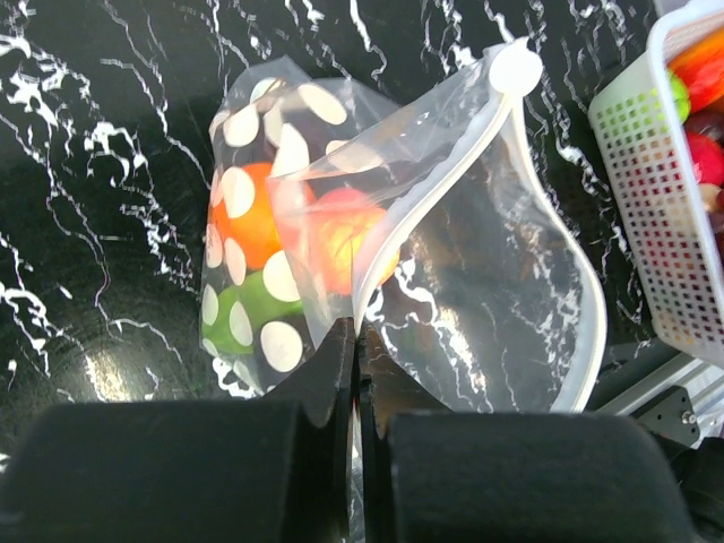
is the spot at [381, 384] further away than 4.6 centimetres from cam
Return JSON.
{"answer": true}
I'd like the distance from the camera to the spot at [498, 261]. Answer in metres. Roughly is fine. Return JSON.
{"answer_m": 0.42}
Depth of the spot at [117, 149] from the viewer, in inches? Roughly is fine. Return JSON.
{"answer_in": 13}
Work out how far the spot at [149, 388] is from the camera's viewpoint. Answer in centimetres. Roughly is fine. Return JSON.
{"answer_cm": 33}
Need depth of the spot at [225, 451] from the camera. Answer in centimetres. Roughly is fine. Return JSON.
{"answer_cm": 3}
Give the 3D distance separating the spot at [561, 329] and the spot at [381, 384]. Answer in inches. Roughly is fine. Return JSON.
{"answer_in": 16}
